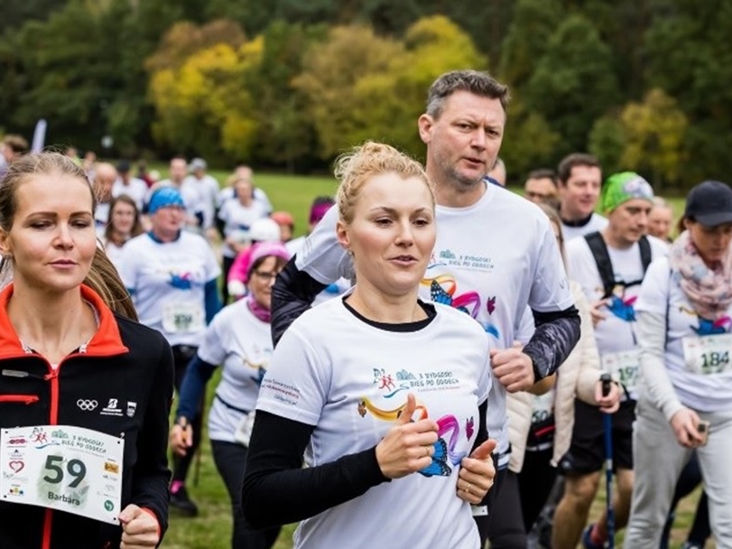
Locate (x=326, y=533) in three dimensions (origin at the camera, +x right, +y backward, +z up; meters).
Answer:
(-0.10, -3.33, -0.68)

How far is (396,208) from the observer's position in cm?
328

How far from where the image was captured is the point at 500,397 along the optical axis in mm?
4559

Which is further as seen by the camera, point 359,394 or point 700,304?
point 700,304

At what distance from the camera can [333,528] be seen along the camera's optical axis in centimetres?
332

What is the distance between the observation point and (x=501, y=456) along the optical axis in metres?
4.83

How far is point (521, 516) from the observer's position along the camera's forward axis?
5332mm

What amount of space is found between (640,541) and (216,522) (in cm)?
292

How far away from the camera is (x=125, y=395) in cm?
328

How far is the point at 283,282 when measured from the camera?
4589 millimetres

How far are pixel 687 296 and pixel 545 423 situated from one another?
3.10ft

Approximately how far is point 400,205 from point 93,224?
791mm

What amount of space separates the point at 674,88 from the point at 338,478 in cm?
6778

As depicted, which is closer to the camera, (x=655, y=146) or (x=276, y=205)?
(x=276, y=205)

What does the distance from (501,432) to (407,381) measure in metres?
1.51

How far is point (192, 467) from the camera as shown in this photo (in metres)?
9.87

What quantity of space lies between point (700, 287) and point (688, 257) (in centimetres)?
16

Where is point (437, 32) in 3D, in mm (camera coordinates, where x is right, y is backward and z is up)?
(4436, -79585, 15027)

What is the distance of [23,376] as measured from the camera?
3.18 m

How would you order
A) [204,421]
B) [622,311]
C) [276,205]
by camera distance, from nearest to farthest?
[622,311] → [204,421] → [276,205]

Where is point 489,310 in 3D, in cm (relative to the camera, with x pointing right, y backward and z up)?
(44, -453, -13)

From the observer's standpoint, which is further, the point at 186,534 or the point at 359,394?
the point at 186,534

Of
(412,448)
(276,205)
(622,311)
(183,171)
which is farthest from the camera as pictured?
(276,205)
